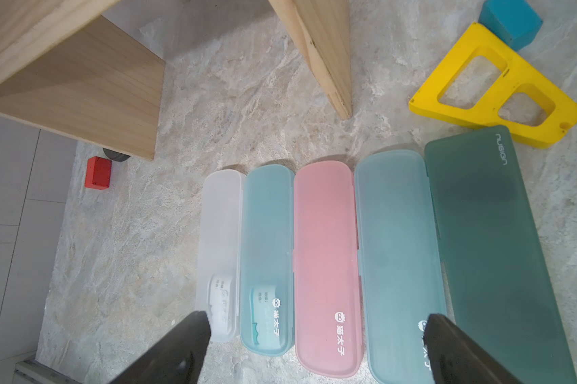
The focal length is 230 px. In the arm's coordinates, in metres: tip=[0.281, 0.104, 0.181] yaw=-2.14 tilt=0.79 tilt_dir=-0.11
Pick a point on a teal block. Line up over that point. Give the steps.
Teal block: pixel (510, 15)
Where the gripper would land: (379, 278)
Offset right in the image ≈ 0.135 m
Offset up in the image ≈ 0.227 m
Image right, in the arm's axes = (cos(yaw), sin(yaw)) = (cos(-2.14), sin(-2.14)) = (-0.539, -0.842)
Image up, in the arm's axes = (-sin(yaw), cos(yaw)) = (0.842, -0.539)
Move = offset right * image right + offset up * image up = 0.135 * (-0.539, -0.842) + 0.227 * (0.842, -0.539) = (0.118, -0.236) m
New position = tip + move = (0.281, 0.104) + (0.118, -0.236) = (0.399, -0.132) m
Distance to move = sqrt(0.118^2 + (-0.236)^2) = 0.264 m
Lined up before the move (within 0.02 m)? 0.264 >= 0.02, so no
